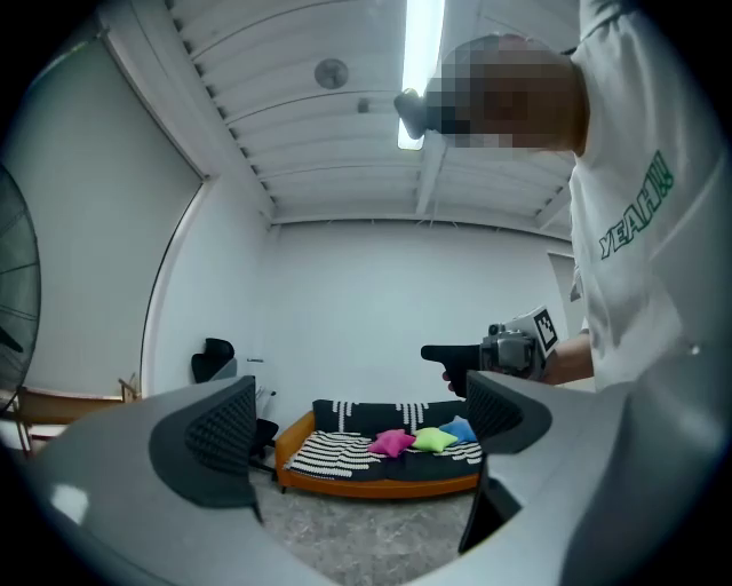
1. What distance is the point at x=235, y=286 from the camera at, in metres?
1.52 meters
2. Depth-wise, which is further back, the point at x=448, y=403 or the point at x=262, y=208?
The point at x=262, y=208
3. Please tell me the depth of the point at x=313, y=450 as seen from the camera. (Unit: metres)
0.97 meters
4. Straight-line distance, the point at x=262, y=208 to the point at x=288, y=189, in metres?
0.40 meters
